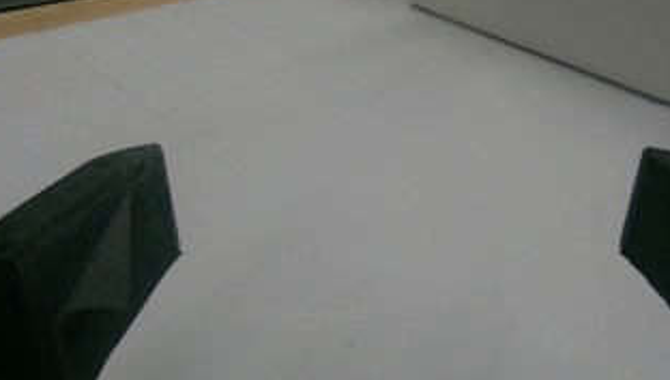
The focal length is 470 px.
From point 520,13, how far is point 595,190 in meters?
0.222

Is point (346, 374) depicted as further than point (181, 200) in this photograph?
No

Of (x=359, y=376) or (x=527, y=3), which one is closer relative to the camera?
(x=359, y=376)

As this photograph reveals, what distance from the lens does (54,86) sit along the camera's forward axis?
0.384 meters

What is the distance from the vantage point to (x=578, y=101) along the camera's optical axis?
16.06 inches

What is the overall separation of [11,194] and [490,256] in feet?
0.922

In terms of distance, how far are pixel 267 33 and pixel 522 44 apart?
0.269m

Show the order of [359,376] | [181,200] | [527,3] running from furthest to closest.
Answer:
[527,3], [181,200], [359,376]

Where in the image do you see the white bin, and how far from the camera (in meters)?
(610,9), 0.397 meters

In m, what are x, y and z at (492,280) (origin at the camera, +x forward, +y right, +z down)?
(0.257, 0.090, 0.051)

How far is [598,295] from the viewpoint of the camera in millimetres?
249

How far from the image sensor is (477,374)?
0.214m

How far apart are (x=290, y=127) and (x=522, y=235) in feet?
0.622

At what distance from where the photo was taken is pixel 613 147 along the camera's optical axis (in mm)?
357

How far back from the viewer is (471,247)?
0.903ft

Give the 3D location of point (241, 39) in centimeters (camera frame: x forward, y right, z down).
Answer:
(48.8, -9.5, -15.5)

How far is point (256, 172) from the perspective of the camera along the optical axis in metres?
0.322

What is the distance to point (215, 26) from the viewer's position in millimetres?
509
